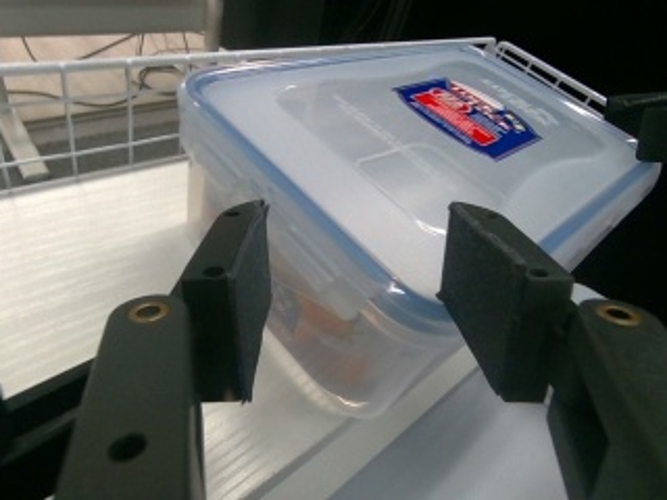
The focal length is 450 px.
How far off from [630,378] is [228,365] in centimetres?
6.2

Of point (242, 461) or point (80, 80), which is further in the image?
point (80, 80)

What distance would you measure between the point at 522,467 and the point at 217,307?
0.401m

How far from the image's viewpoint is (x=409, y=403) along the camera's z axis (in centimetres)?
38.1

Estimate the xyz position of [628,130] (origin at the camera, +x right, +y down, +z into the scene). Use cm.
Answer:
(17.5, -7.1, 27.0)

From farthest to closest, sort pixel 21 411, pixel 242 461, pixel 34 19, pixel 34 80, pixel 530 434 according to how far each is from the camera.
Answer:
pixel 34 80, pixel 34 19, pixel 530 434, pixel 242 461, pixel 21 411

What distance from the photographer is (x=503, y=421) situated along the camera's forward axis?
0.415 m

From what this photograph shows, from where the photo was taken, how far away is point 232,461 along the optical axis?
12.22 inches

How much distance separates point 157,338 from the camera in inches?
2.58

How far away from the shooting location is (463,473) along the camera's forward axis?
36.9cm

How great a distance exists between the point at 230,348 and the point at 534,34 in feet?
4.479

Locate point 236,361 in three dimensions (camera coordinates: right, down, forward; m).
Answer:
(-0.018, 0.020, 0.082)

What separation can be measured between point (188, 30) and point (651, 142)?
71.93 inches

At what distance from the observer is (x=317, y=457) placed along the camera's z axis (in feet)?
1.080

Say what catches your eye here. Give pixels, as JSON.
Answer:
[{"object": "clear plastic container", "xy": [407, 198]}, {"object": "blue-and-red label", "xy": [470, 115]}]

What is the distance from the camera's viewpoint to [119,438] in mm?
48

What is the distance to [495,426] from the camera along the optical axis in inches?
16.11

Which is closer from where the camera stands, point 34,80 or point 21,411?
point 21,411
